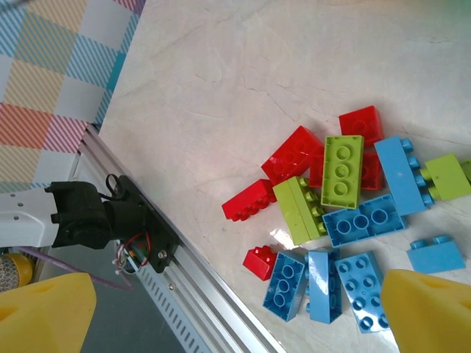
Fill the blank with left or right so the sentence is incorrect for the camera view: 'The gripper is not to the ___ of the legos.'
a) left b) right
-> a
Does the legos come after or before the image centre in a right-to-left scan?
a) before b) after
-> a
